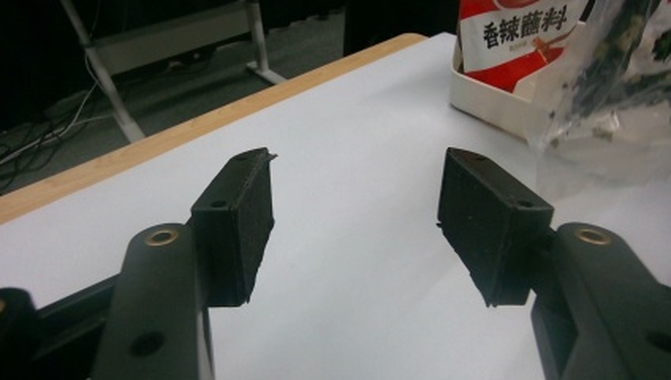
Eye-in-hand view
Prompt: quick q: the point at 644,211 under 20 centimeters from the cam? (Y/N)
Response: N

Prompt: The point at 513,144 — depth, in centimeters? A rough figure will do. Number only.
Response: 39

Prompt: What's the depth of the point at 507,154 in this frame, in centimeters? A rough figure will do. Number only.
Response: 38

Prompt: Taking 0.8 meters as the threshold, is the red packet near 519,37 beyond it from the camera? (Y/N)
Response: N

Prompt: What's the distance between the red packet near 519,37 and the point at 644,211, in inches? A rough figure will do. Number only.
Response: 9

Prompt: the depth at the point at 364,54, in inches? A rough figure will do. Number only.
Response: 24

